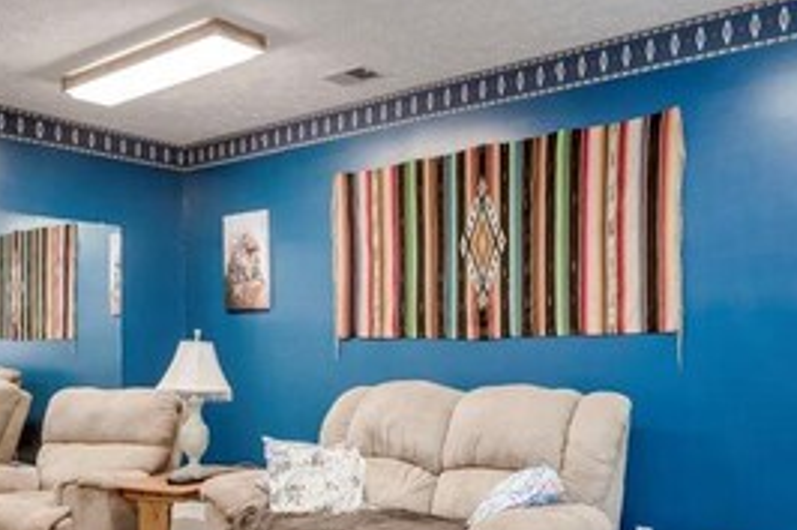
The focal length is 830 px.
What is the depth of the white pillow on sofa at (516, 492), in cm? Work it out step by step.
Edge pixels: (468, 518), (564, 491)
Real size ≈ 38.6 cm
Size in the image = √((564 − 468)² + (518 − 491)²) = 100 px
Distance from the camera = focal length × real size ÷ size in the image = 830 × 38.6 ÷ 100 = 320.4 cm
